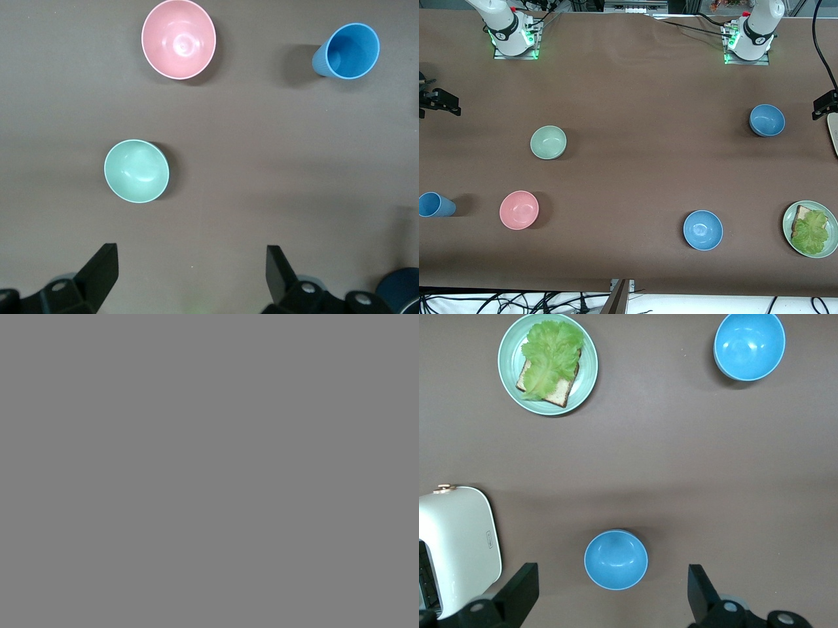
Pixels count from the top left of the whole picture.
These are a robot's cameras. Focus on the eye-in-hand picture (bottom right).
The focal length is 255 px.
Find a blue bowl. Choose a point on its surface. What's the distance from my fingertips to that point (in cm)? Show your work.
Where the fingertips would meet: pixel (614, 569), depth ≈ 16.4 cm
Blue bowl: pixel (614, 560), depth ≈ 57.7 cm
Forward = object depth - fingertip depth = 57.7 - 16.4 = 41.3 cm
Right of the fingertips ≈ -2.5 cm
Down from the fingertips ≈ 13.5 cm
Distance = √(forward² + right² + down²) = √(41.3² + (-2.5)² + 13.5²) = 43.5 cm
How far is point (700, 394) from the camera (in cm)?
53.5
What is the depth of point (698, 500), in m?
0.569
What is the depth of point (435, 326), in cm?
51.5
